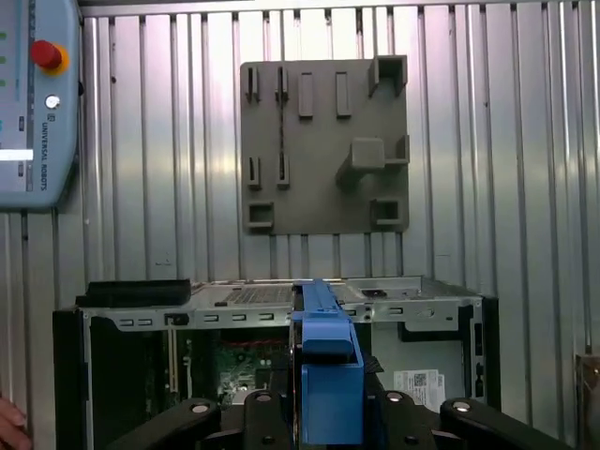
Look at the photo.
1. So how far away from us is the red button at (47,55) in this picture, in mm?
416 millimeters
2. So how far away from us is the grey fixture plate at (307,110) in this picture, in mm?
458 millimeters
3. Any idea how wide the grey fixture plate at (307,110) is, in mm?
201 millimeters
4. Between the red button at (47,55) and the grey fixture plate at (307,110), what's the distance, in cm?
30.2 centimeters
